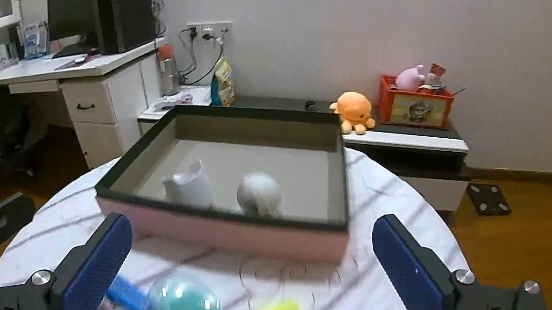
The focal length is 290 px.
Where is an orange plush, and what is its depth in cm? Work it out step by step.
Position in the image: (354, 107)
Edges: (343, 93), (365, 134)
Size in pixels = √((365 - 343)² + (134 - 93)²) = 47 px
Physical size ≈ 18.7 cm
Distance from the camera = focal length · physical size / size in pixels = 290 · 18.7 / 47 = 115.4 cm
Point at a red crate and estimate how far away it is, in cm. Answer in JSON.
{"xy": [415, 104], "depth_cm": 108.8}
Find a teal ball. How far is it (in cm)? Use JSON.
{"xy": [188, 306], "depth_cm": 20.6}
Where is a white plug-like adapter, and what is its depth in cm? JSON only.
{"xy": [191, 184], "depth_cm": 31.0}
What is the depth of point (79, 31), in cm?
137.3
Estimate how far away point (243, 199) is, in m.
0.277
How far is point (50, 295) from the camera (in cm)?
5.5
